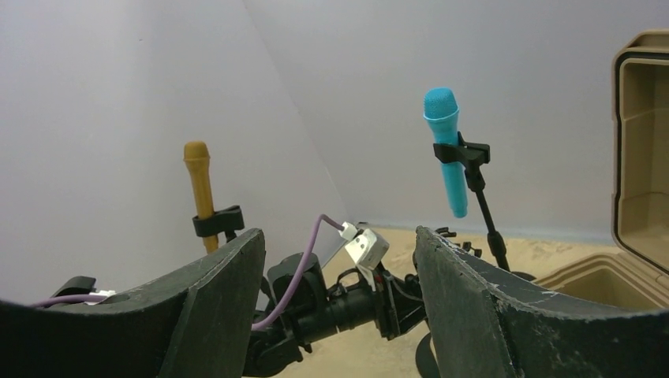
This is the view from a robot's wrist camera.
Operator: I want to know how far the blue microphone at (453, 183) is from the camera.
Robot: Maybe 21.8 inches.
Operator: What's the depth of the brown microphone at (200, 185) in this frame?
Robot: Depth: 26.1 inches.
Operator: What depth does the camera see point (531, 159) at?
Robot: Looks like 25.9 inches.
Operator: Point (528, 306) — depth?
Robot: The camera is 2.5 inches from point (528, 306).
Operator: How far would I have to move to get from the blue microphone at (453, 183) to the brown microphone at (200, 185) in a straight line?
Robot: The distance is about 18.4 inches.
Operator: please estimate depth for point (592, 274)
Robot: I'd say 16.1 inches.
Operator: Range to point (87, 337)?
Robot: It's roughly 1.8 inches from the lens.
